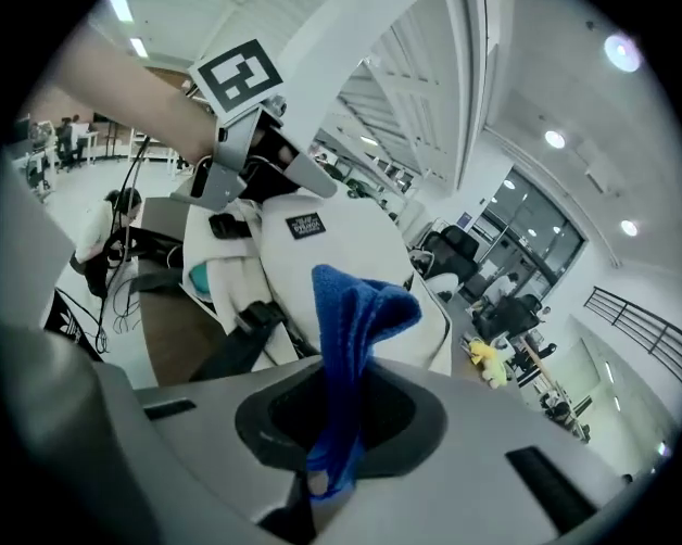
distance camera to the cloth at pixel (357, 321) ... 0.087 m
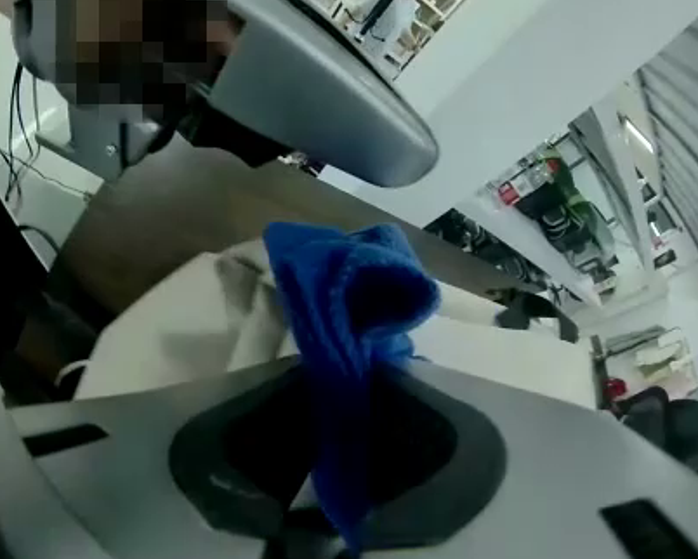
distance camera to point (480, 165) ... 0.441 m
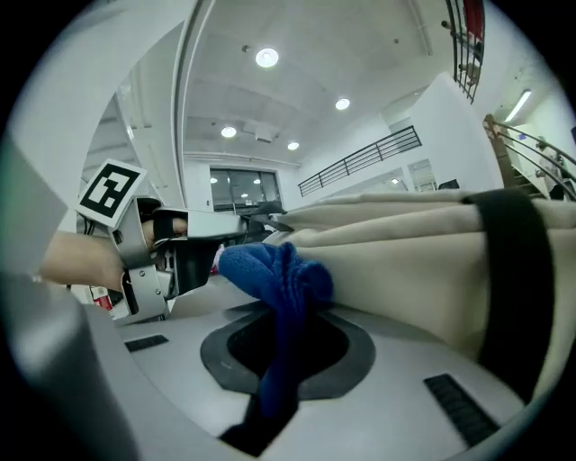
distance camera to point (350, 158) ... 5.017 m
